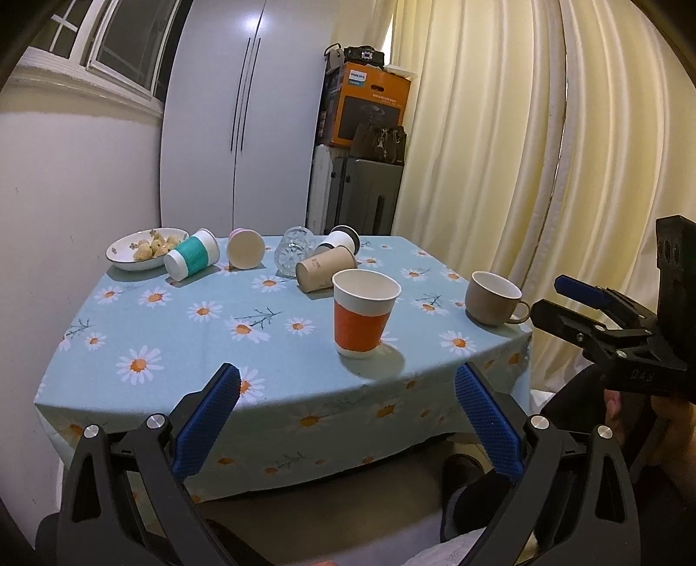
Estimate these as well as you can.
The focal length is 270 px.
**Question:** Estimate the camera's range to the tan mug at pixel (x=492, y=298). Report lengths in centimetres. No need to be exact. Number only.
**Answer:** 39

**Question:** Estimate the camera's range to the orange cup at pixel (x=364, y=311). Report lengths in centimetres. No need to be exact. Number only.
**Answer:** 28

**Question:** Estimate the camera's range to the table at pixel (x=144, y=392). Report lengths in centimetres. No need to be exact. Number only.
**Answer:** 21

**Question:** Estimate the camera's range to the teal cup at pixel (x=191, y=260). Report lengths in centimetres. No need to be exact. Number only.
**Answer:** 40

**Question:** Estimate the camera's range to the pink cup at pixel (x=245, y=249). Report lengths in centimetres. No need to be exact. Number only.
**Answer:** 47

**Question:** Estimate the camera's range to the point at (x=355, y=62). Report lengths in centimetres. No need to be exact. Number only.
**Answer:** 112

